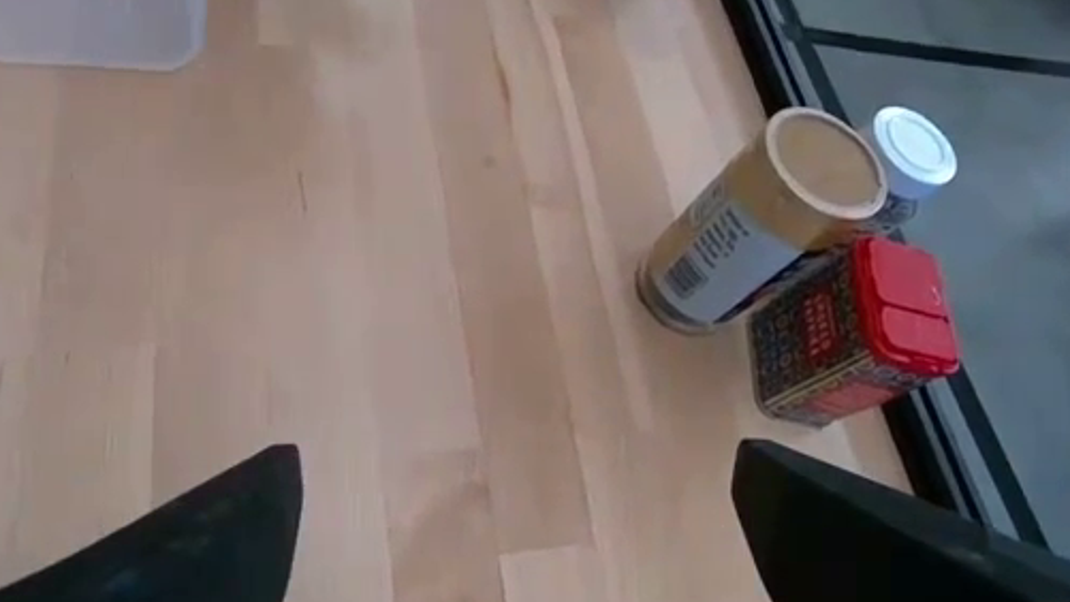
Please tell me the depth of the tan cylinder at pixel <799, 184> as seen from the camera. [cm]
Around 29.2 centimeters
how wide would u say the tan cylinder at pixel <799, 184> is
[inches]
Around 1.9 inches
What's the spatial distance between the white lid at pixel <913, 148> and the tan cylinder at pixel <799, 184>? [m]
Around 0.078 meters
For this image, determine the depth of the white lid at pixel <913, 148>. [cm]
Around 32.1 centimeters
